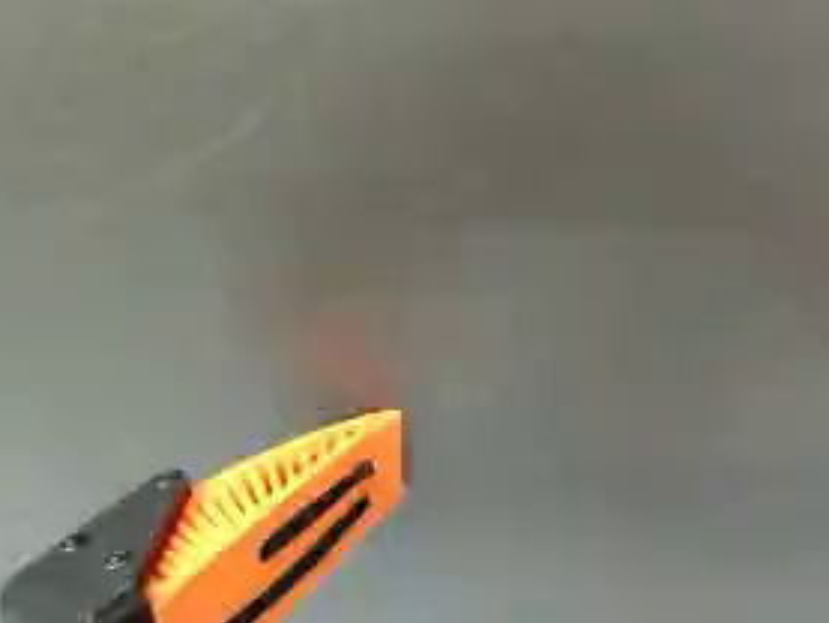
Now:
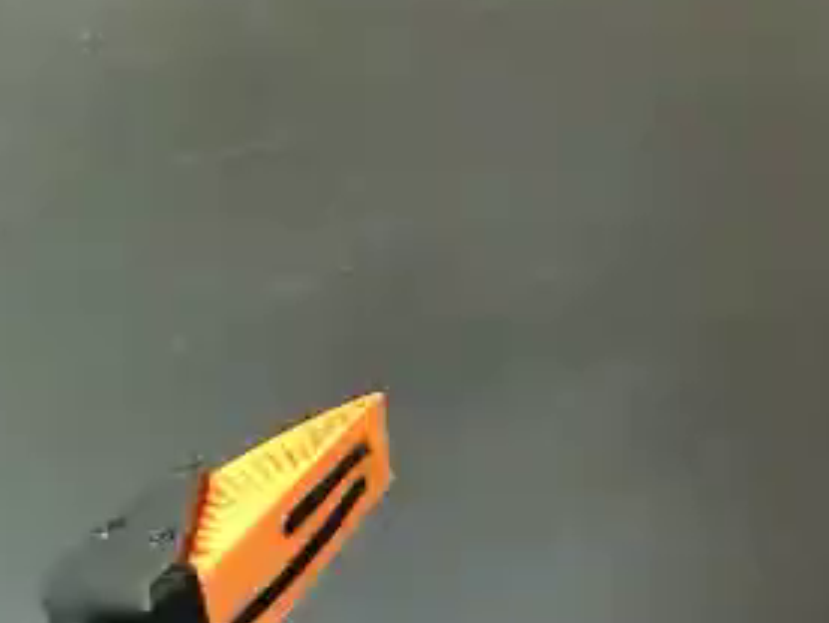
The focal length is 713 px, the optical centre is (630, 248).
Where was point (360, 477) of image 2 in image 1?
moved
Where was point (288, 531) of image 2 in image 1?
on the gripper
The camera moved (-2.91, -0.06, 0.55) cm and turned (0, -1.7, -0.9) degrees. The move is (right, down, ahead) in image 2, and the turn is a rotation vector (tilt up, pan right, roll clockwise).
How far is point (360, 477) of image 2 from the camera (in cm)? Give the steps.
In image 1: it moved, so can't triangulate
Depth by eye ≈ 17.9 cm
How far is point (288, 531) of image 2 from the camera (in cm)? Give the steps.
In image 1: it moves with the camera, so can't triangulate
Depth by eye ≈ 14.6 cm
